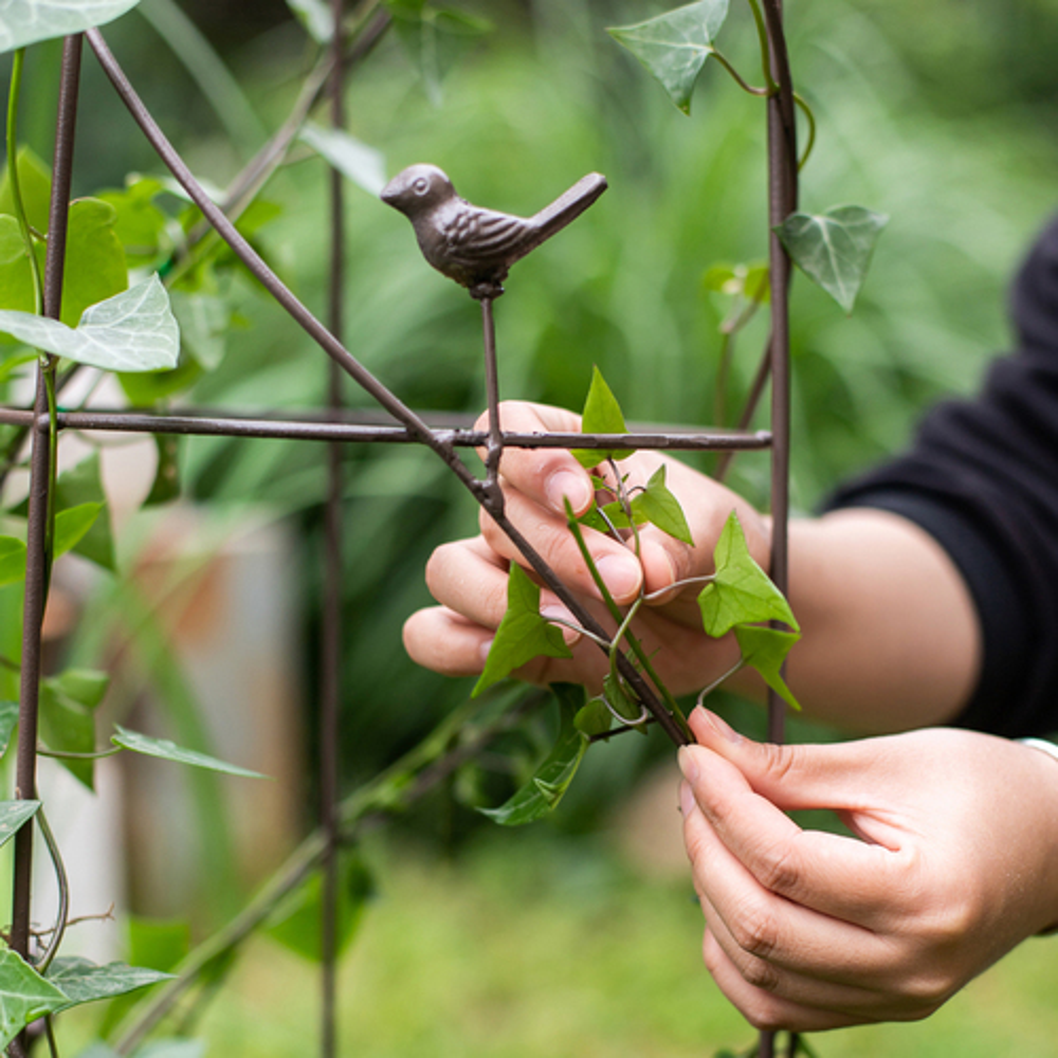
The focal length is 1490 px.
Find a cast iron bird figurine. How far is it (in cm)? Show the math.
Pixel: (479, 229)
Endpoints: (384, 202), (587, 208)
Span in pixels = √((587 − 384)² + (208 − 202)²) = 203 px
Actual span ≈ 6.7 cm
Distance = focal length × actual span ÷ span in pixels = 1490 × 6.7 ÷ 203 = 49.2 cm
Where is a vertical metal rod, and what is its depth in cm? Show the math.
Pixel: (491, 398)
Endpoints: (487, 299), (496, 494)
Span in pixels = √((496 − 487)² + (494 − 299)²) = 195 px
Actual span ≈ 6.2 cm
Distance = focal length × actual span ÷ span in pixels = 1490 × 6.2 ÷ 195 = 47.4 cm
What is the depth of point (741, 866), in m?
0.531
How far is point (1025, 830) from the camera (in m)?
0.558
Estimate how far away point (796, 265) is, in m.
0.538
